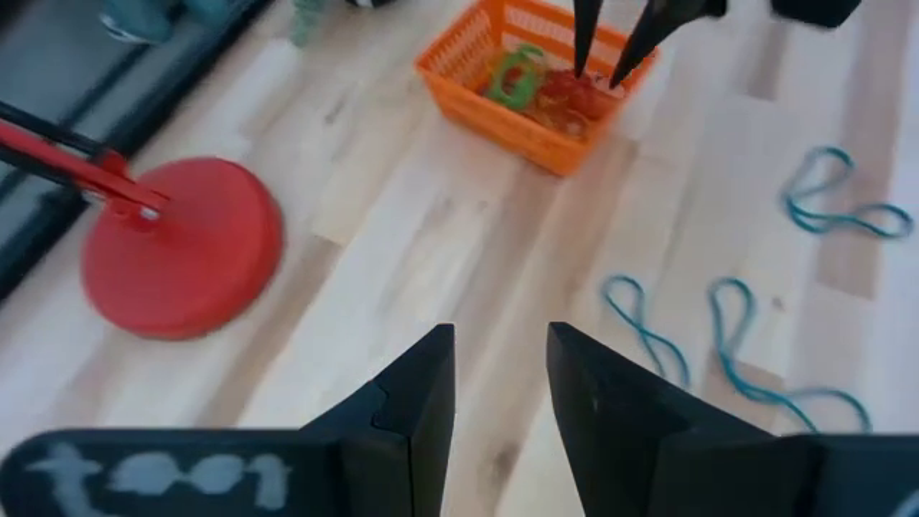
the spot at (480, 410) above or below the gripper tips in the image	below
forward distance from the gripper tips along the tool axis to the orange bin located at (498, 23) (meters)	0.351
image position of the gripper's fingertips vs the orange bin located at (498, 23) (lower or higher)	lower
